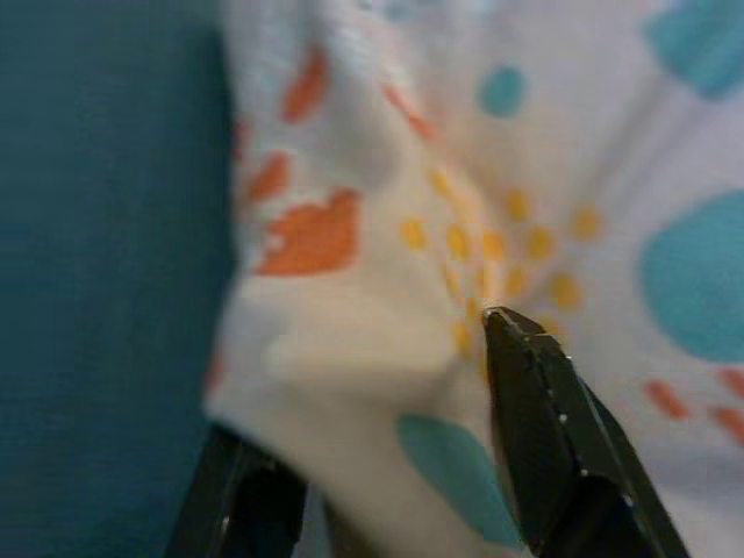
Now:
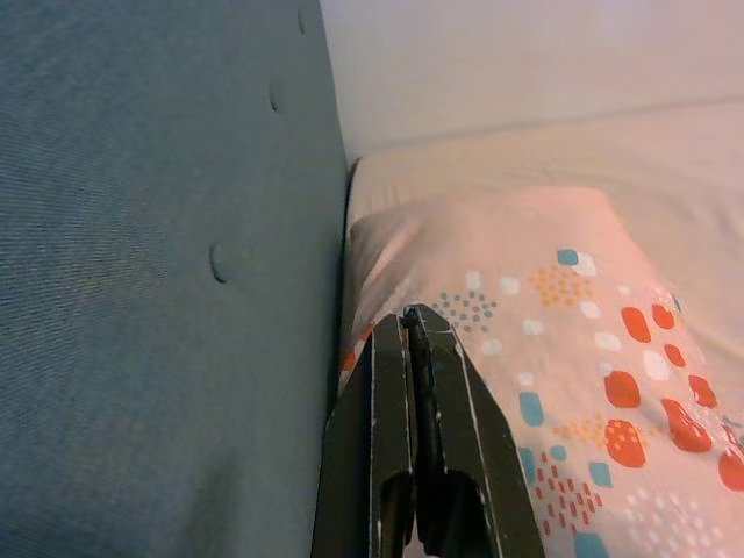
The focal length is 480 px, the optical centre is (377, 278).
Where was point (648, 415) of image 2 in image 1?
out of view
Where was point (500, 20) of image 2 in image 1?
out of view
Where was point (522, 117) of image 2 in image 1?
out of view
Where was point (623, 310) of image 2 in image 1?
out of view
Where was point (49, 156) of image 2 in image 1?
out of view
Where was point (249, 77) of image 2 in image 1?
out of view
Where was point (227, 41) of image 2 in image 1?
out of view
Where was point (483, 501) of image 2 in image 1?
on the gripper
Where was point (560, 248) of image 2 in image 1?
out of view
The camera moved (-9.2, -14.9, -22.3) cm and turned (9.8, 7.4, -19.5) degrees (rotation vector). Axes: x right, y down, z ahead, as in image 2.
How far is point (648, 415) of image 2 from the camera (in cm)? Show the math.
Match in image 1: out of view, so can't triangulate
Estimated depth ≈ 35.5 cm
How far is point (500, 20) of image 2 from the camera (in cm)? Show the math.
Match in image 1: out of view, so can't triangulate
Estimated depth ≈ 78.9 cm
